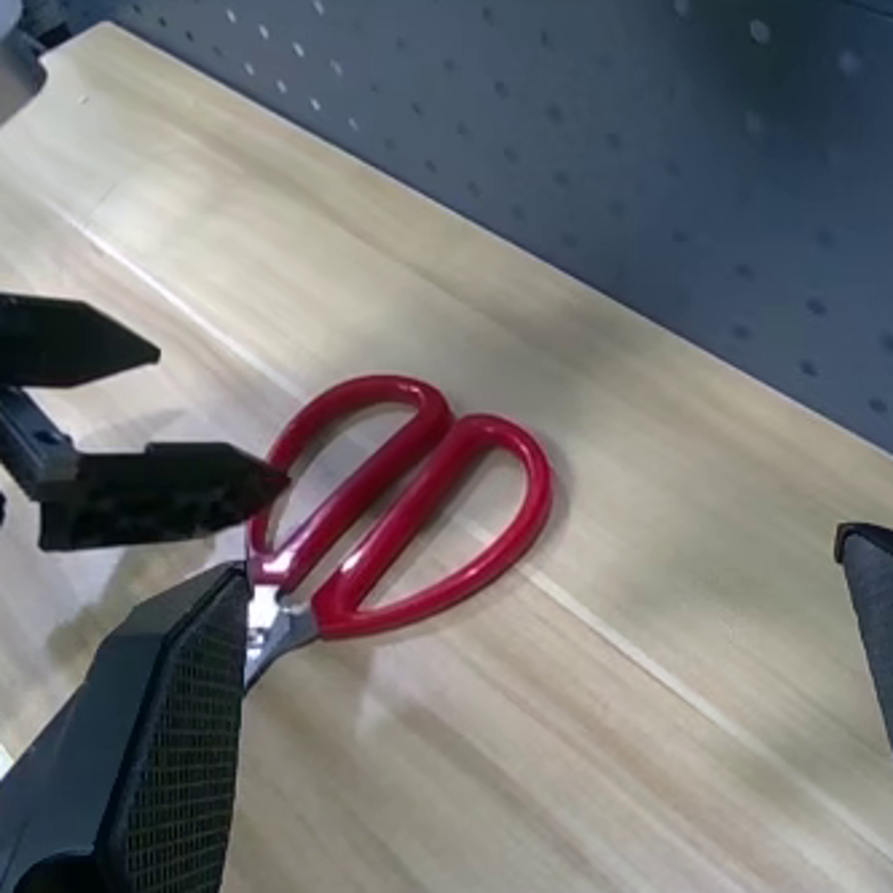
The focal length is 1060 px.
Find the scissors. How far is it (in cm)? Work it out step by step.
Pixel: (435, 446)
Opposite edges: (247, 554), (534, 441)
Apparent span = √((534 − 247)² + (554 − 441)²) = 308 px
Actual span ≈ 8.8 cm
Distance = focal length × actual span ÷ apparent span = 1060 × 8.8 ÷ 308 = 30.3 cm
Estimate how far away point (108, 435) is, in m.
0.337
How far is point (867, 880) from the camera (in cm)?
23.8
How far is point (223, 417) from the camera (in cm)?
33.5
